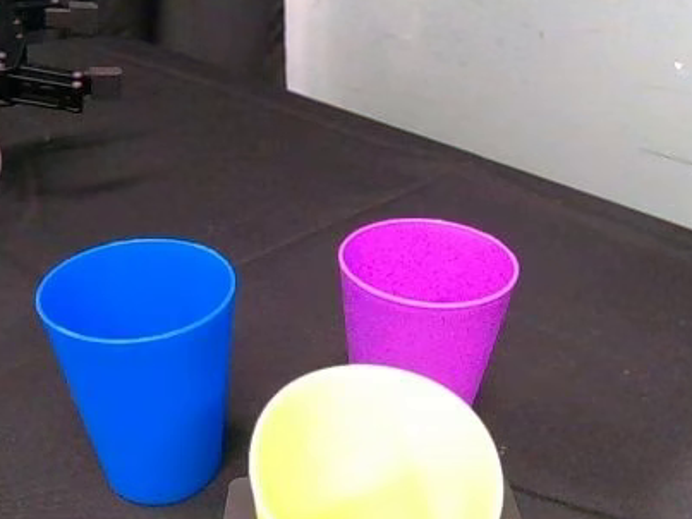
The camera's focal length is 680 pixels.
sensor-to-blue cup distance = 0.196 meters
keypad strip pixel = Not found
